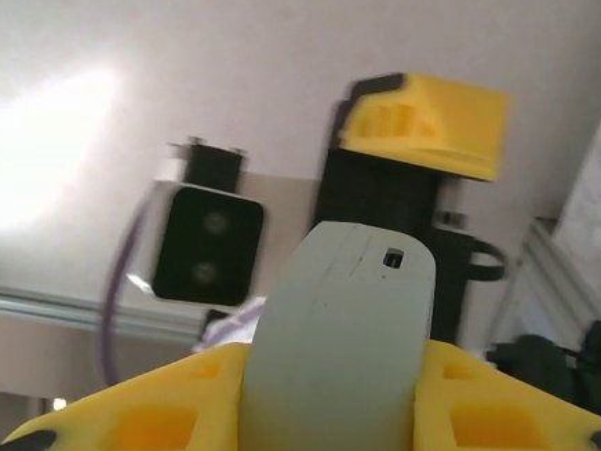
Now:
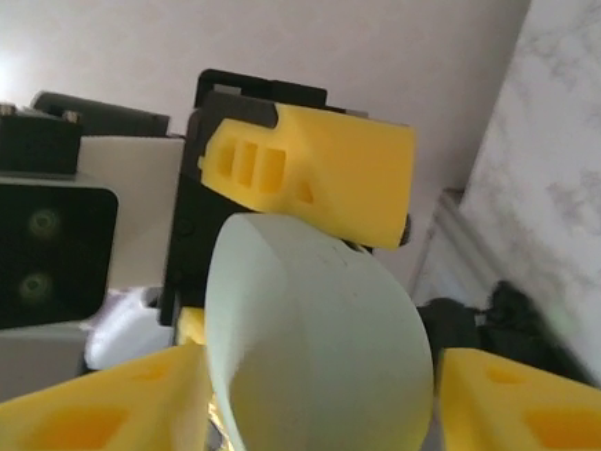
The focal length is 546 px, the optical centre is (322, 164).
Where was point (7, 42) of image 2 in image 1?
[119, 59]
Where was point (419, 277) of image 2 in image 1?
[504, 307]
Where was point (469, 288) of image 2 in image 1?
[561, 326]
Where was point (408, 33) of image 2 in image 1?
[505, 57]
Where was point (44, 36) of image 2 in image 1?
[152, 54]
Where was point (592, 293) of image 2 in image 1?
out of view
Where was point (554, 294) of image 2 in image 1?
out of view
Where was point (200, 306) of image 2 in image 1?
hidden
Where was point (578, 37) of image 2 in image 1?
out of view
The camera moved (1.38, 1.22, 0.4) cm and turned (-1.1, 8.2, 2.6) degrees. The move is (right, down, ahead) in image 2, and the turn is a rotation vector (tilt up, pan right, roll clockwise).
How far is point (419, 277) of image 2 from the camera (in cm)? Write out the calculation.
Same point in image 1: (504, 307)
Lens distortion: small
Without the rotation = (504, 307) rotated by (1.1, -8.2, -2.6) degrees = (426, 285)
Disparity in y = 285 − 277 = 8 px, too small to triangulate
Depth by eye ≈ 86.6 cm
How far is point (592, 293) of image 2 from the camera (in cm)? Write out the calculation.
Same point in image 1: out of view, so can't triangulate
Depth by eye ≈ 50.1 cm
